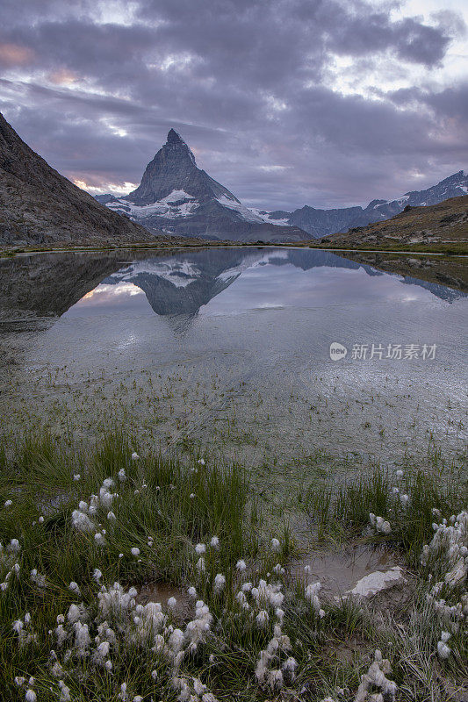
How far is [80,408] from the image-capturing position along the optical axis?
11.3 meters

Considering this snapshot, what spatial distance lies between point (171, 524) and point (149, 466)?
5.29 ft

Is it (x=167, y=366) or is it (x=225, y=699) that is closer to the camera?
(x=225, y=699)

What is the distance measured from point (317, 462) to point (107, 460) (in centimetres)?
440

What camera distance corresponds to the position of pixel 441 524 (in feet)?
19.0

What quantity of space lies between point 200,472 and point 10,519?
10.1ft

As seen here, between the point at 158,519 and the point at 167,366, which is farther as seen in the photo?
the point at 167,366

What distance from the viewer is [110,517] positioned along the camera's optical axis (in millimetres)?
5965

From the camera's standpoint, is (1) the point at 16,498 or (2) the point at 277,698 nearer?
(2) the point at 277,698

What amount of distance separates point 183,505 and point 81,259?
6710cm

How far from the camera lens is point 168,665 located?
415 centimetres

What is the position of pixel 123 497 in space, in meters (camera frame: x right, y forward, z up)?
(-1.87, 6.73, -2.47)

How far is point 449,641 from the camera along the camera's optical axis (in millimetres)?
4352

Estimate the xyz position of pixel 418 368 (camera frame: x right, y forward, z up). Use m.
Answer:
(6.71, 14.48, -0.62)

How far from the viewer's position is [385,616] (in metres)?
4.88

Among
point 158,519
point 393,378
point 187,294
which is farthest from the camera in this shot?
point 187,294

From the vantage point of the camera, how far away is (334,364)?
15.0 meters

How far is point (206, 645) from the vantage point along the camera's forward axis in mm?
4340

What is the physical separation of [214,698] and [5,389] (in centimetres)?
1150

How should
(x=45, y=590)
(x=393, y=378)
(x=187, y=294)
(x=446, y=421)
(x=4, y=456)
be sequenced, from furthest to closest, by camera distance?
(x=187, y=294)
(x=393, y=378)
(x=446, y=421)
(x=4, y=456)
(x=45, y=590)

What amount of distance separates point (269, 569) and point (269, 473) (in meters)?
2.91

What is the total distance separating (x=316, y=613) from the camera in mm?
4664

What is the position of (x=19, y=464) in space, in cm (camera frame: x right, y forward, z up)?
(-439, 816, -233)
